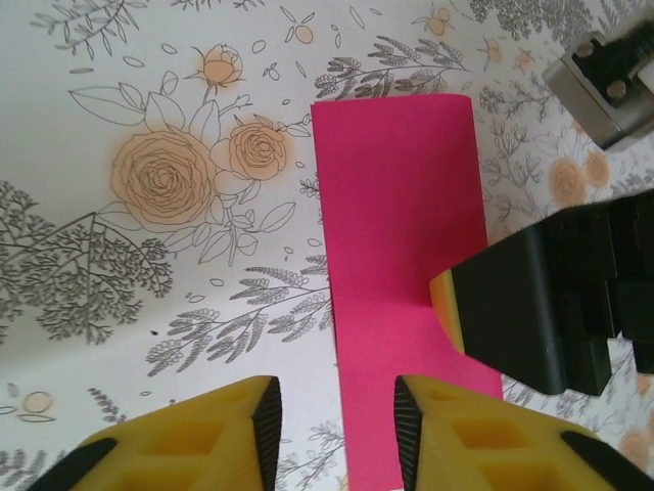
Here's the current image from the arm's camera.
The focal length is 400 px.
Which of the surface at (218, 317) and the surface at (566, 254) is at the front, depth-wise? Answer in a sentence.
When the surface at (218, 317) and the surface at (566, 254) are compared by distance to the camera, the closer is the surface at (566, 254).

Please compare the surface at (19, 445) and the surface at (422, 191) and say which is nearer to the camera. Answer in a sentence.
In the depth comparison of the surface at (19, 445) and the surface at (422, 191), the closer one is the surface at (19, 445).

distance from camera to the surface at (261, 328)? Answer in a sentence.
From the lens, the surface at (261, 328) is about 172 mm away.

Estimate the distance from the camera to the surface at (388, 347). Answer in a sentence.
The camera's distance to the surface at (388, 347) comes out to 196 mm.

